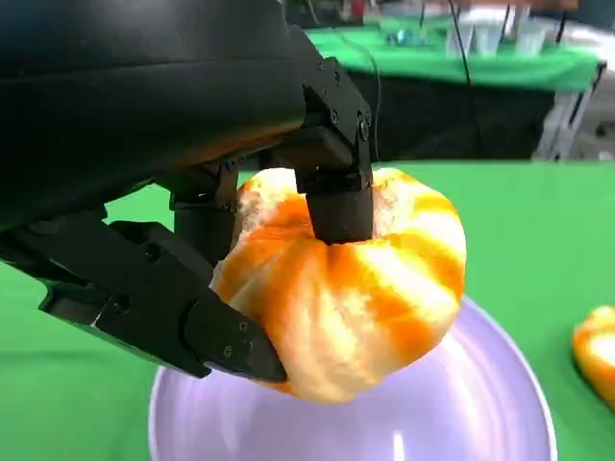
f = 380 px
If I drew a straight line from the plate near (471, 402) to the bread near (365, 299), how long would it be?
12.9 cm.
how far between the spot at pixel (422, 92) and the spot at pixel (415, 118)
5.7 cm.
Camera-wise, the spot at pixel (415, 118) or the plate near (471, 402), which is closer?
The plate near (471, 402).
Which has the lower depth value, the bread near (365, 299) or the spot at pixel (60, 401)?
The bread near (365, 299).
